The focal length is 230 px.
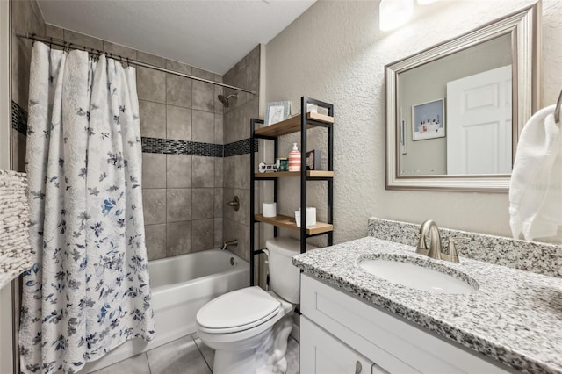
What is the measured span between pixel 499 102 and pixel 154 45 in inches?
95.7

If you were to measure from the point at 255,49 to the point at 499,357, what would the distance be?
2.34 metres

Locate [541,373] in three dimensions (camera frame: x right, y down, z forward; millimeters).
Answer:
(436, 312, 392)

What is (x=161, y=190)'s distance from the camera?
2275 mm

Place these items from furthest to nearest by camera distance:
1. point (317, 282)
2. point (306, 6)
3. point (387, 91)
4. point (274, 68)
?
point (274, 68) > point (306, 6) > point (387, 91) > point (317, 282)

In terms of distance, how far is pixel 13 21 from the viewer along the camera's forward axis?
1171mm

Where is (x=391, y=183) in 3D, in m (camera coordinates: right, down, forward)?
(0.54, -0.02, 1.15)

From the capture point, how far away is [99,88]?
1398 mm

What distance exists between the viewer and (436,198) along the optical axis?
1.01 meters

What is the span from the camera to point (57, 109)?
4.20ft

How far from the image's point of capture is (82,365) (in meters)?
1.28

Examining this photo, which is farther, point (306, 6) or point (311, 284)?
point (306, 6)

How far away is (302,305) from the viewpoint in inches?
35.9

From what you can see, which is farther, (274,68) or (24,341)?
(274,68)

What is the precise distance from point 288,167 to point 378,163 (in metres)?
0.53

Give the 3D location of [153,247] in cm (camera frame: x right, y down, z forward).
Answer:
(-122, 57, 223)

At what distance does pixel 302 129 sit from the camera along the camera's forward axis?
1.27 metres

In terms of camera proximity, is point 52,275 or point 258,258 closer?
point 52,275

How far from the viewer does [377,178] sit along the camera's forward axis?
1.22m

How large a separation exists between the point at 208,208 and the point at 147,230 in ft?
1.98

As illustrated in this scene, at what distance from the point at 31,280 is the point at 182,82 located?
192 cm

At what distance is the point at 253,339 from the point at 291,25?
2.10 meters

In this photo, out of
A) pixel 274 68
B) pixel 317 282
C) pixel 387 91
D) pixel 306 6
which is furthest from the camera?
pixel 274 68
